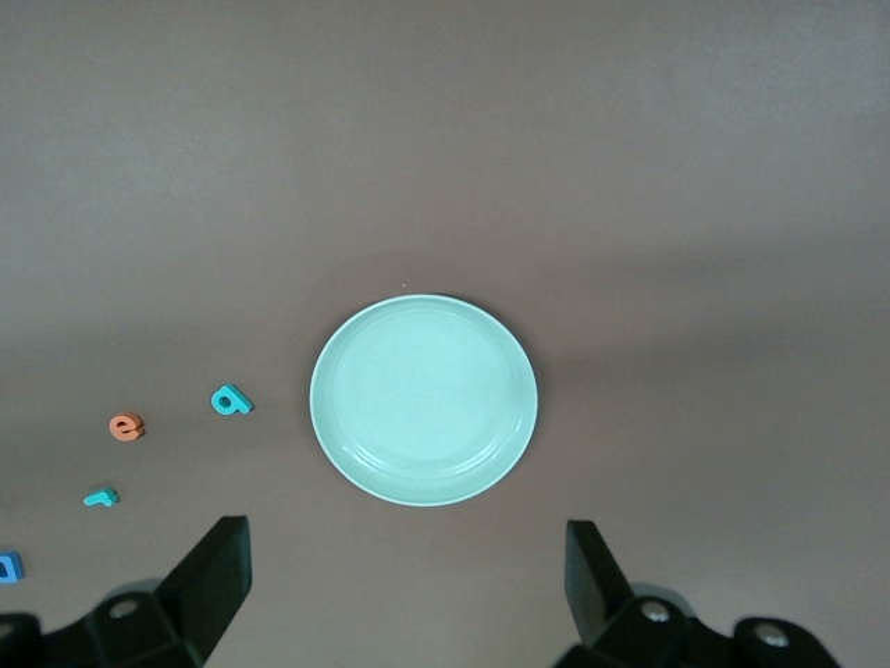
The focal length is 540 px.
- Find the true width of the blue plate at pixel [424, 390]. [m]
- 0.198 m.
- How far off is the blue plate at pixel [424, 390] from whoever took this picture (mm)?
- 489 mm.
